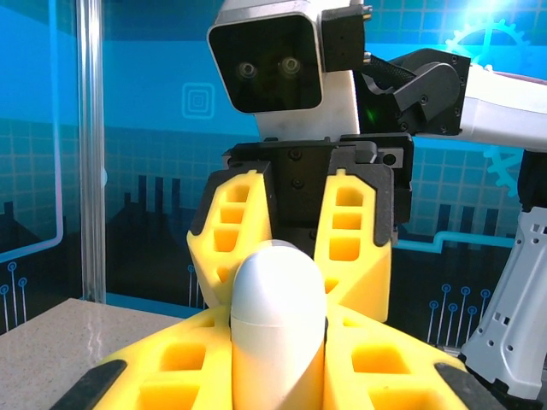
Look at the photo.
point <291, 255> camera depth = 7.4 cm.
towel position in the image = Not in frame.
pixel of the smooth white pebble-shaped plastic case = <277, 325>
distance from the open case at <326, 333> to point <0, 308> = Open case not found.
